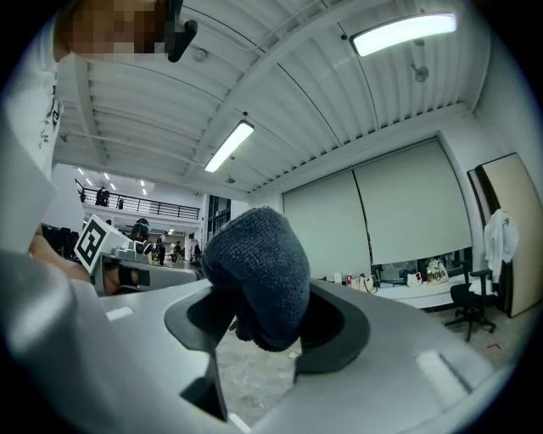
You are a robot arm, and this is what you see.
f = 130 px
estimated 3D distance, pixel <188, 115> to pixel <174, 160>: 1.2m
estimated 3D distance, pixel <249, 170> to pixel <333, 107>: 2.0m
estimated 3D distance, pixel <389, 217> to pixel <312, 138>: 1.8m
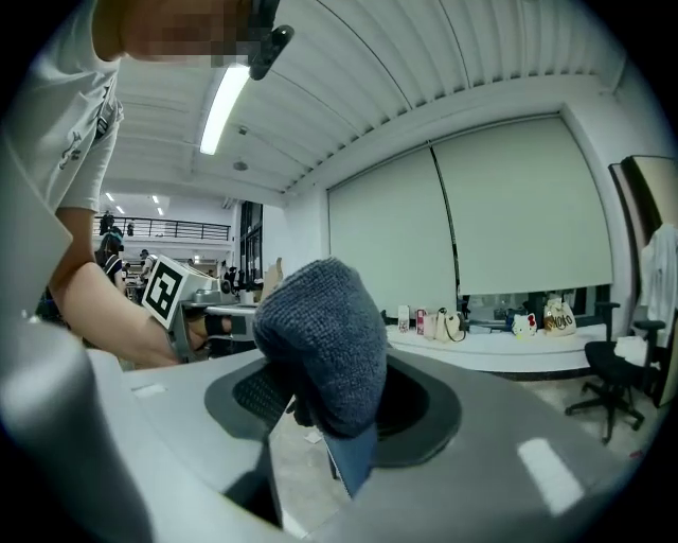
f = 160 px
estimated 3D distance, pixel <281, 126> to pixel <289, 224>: 1.9m
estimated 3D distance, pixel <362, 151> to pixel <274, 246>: 2.8m
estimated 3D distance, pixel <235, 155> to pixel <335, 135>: 1.5m
